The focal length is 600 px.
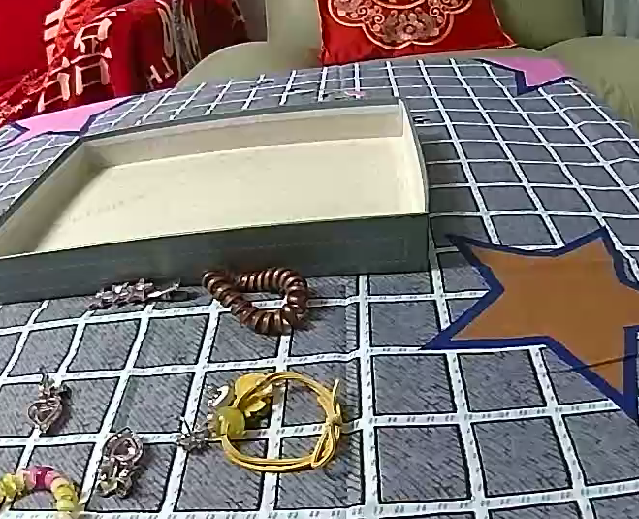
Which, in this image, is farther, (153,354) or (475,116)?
(475,116)

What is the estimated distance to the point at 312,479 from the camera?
217 mm

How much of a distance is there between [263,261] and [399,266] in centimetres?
7.5

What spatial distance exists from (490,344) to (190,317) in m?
0.156

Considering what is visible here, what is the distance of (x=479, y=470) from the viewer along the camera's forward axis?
0.692 feet

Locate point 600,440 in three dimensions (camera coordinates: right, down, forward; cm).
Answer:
(11.5, 7.0, 21.6)

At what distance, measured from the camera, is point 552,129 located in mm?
514

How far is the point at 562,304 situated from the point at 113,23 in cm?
106.8

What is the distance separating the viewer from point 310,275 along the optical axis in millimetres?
332

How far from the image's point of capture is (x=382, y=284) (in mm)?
321

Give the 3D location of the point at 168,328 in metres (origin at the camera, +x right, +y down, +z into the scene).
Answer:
(-0.080, 0.035, 0.309)

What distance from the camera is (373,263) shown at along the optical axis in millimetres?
326

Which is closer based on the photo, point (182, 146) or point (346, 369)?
point (346, 369)

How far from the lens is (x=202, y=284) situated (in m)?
0.339

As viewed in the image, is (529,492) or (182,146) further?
(182,146)

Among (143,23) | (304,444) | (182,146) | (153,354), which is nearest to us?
(304,444)

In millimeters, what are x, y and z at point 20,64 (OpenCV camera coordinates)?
(-917, -640, 1627)

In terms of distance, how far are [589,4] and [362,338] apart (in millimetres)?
1480

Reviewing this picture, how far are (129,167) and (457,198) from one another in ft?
0.955

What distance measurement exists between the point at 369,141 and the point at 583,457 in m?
0.343

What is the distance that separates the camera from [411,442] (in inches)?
8.89

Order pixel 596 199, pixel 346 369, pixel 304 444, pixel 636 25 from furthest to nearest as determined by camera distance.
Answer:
pixel 636 25 → pixel 596 199 → pixel 346 369 → pixel 304 444

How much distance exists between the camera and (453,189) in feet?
1.344
